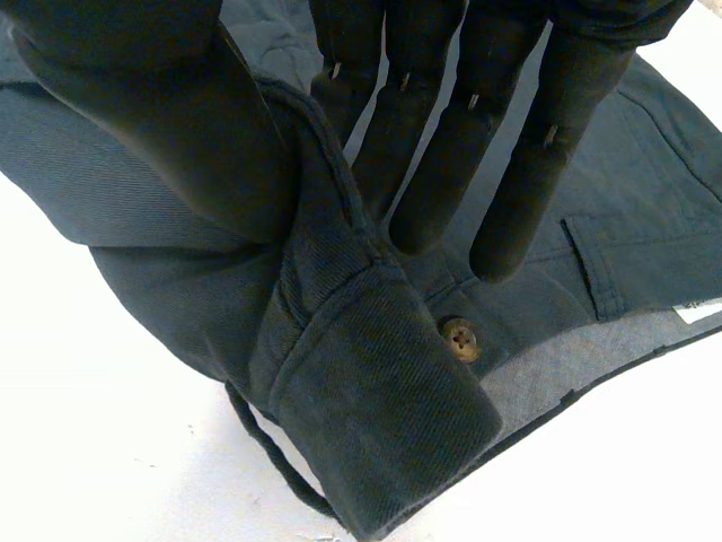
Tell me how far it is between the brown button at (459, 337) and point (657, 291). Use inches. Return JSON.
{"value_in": 5.1}
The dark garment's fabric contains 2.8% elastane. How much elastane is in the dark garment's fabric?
The dark garment's fabric contains 2.8% elastane.
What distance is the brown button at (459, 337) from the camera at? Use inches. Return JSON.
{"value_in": 7.1}
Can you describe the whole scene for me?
A black robotic hand reaches down over a dark blue-grey garment lying on a bright white surface. The garment has stitched seams, a belt-loop-like strip, a button and a lighter grey lining showing along one edge.
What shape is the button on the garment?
Round, like a disc
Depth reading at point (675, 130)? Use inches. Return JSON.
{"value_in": 11.9}
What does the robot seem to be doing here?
It seems to be handling a dark pair of trousers or similar garment near the waistband.
